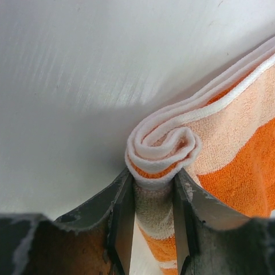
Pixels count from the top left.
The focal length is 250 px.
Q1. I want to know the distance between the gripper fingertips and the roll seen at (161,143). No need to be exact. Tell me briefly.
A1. Around 0.02 metres, I'd say.

